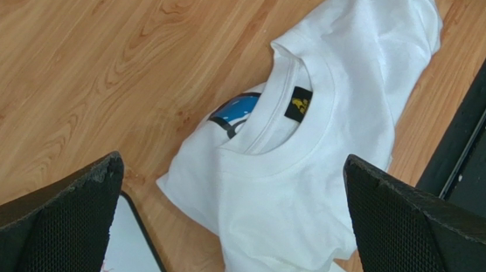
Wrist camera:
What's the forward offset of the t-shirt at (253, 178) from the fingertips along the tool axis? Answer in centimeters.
10.9 cm

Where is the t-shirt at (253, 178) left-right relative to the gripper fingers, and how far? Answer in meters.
right by 0.019 m

